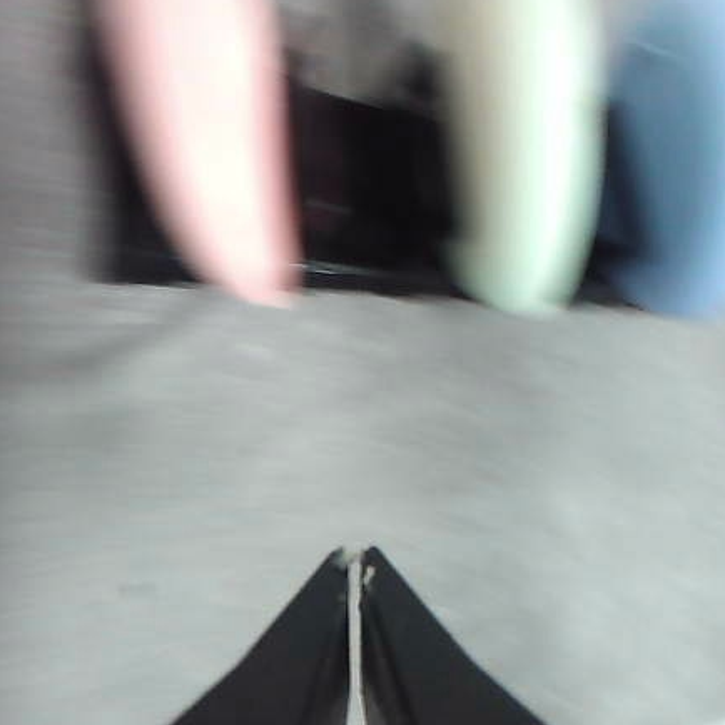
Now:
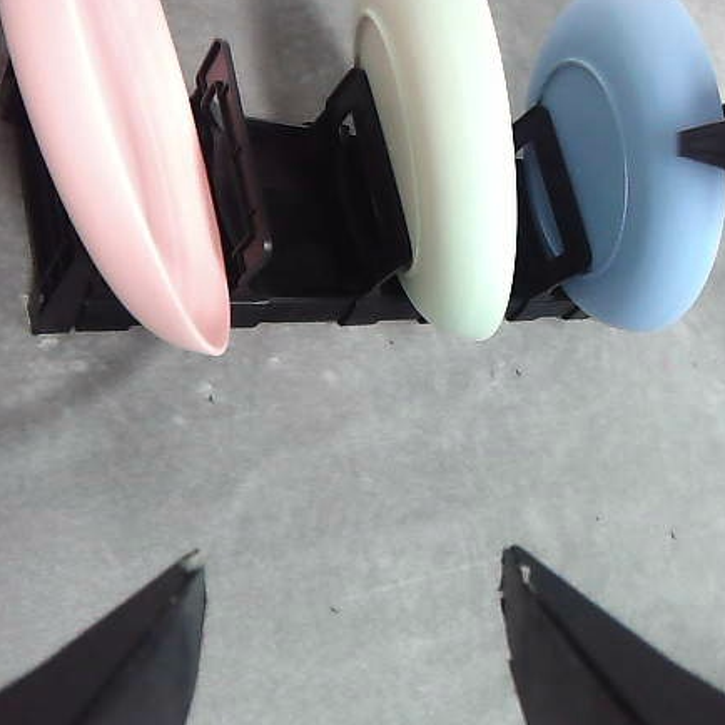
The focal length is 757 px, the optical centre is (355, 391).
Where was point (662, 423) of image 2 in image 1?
[709, 422]
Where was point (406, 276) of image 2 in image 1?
[461, 250]
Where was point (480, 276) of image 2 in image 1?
[537, 244]
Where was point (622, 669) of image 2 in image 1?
on the gripper
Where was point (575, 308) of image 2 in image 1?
[629, 296]
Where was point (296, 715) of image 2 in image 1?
hidden
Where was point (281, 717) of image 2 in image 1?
hidden
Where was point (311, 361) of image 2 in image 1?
[361, 331]
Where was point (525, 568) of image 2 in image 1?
on the gripper
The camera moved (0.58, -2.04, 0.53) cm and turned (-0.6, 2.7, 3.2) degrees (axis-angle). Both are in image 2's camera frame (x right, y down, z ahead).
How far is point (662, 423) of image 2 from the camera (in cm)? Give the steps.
Match in image 1: (709, 422)
Lens distortion: small
Corrected for the turn = (709, 422) rotated by (0.6, -2.7, -3.2) degrees = (667, 395)
Disparity in y = 395 − 423 = -28 px
Pixels from centre = 395 − 391 = 4 px
Depth = (focal length × move down − pixels from centre × move ahead) ÷ disparity = (757 × (-2.04) − 4 × 0.53) ÷ (-28) = (-1544.28 − 2.12) ÷ (-28) = -1546.4 ÷ (-28) = 55.2 cm
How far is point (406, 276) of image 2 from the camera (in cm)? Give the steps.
Match in image 1: (461, 250)
Lens distortion: small
Corrected for the turn = (461, 250) rotated by (0.6, -2.7, -3.2) degrees = (417, 238)
Disparity in y = 238 − 276 = -38 px
Pixels from centre = 238 − 391 = -153 px
Depth = (focal length × move down − pixels from centre × move ahead) ÷ disparity = (757 × (-2.04) − (-153) × 0.53) ÷ (-38) = (-1544.28 − (-81.09)) ÷ (-38) = -1463.19 ÷ (-38) = 38.5 cm
